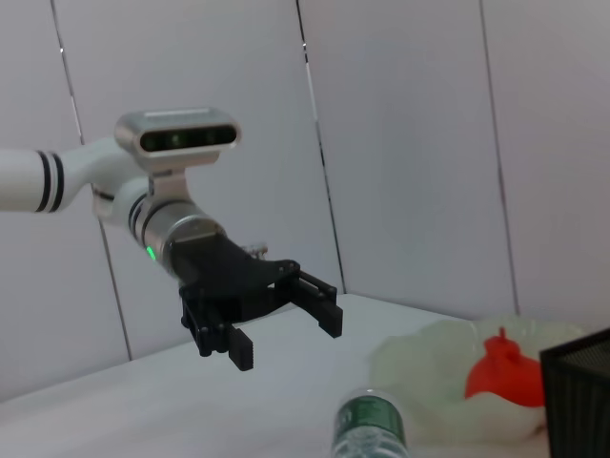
[request] Please compute the straight-line distance between the bottle at (370, 429) and the surface at (486, 119). Report lengths in millimetres.
[reply] Around 452 millimetres
[request] Can you tell how far the surface at (56, 248) is from the camera? Report lengths in millimetres.
[reply] Around 877 millimetres
[request] Let me know the depth of the surface at (455, 61). Report lengths in millimetres.
[reply] Around 757 millimetres
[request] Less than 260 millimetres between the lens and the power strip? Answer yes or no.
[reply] No power strip in view, so I can't say.
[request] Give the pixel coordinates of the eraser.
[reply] I can't tell, because I don't see any eraser.
